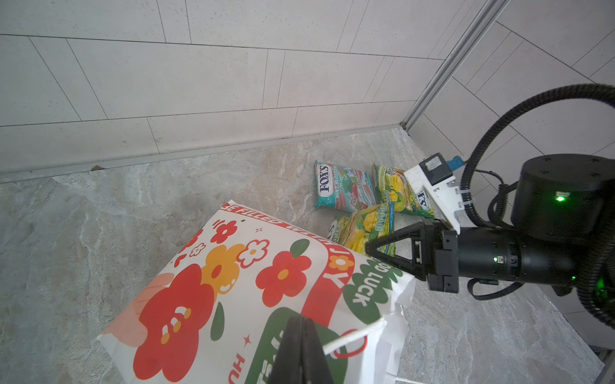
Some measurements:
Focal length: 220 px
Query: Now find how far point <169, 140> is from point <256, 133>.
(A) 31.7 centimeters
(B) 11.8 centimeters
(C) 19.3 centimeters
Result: C
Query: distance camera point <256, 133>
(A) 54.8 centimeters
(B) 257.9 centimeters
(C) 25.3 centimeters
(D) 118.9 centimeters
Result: A
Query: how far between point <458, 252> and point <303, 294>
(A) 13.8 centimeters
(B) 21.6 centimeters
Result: B
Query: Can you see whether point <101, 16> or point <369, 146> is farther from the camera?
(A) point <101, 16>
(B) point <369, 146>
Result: B
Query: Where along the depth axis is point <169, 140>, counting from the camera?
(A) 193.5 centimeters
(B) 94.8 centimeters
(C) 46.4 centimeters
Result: C
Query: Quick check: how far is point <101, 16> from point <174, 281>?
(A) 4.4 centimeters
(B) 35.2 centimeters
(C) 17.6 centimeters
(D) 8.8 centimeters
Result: B
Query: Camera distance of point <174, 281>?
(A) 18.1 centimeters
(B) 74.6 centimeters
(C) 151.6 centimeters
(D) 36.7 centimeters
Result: A
